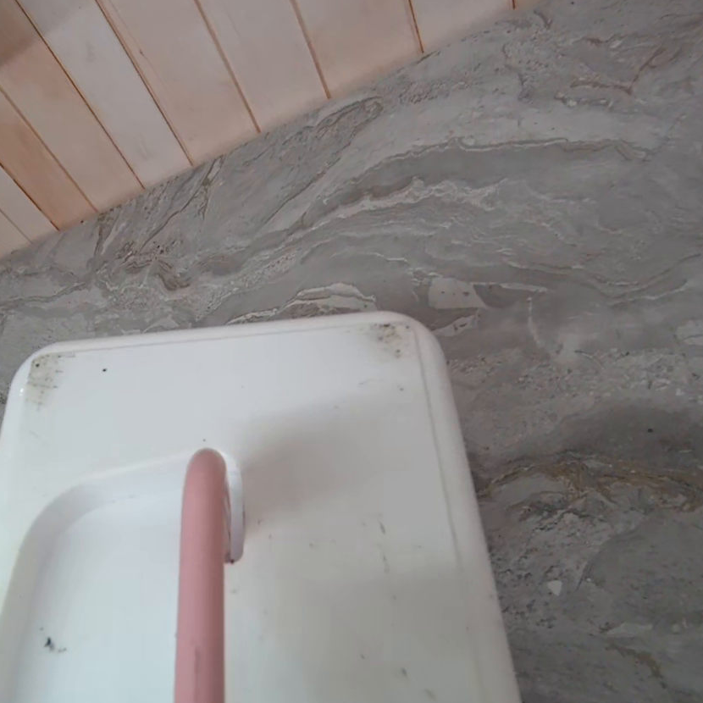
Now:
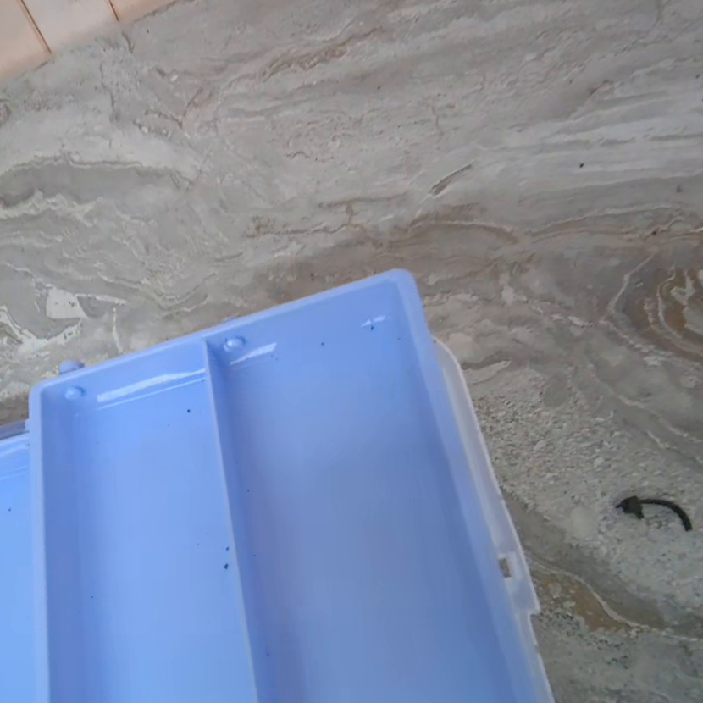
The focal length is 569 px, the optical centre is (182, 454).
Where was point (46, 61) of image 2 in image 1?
[425, 56]
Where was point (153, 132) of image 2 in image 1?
[584, 104]
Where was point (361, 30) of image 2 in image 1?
out of view
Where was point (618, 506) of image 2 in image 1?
out of view
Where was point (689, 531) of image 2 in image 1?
out of view
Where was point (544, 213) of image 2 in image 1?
out of view
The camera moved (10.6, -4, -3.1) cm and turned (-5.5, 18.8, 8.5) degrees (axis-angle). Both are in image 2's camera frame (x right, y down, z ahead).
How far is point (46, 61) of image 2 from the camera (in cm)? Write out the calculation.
In image 1: (425, 56)
Lens distortion: small, but non-square pixels can throw off triangulation
Depth by eye ≈ 45.3 cm
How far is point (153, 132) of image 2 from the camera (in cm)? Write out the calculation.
In image 1: (584, 104)
Lens distortion: small, but non-square pixels can throw off triangulation
Depth by eye ≈ 39.0 cm
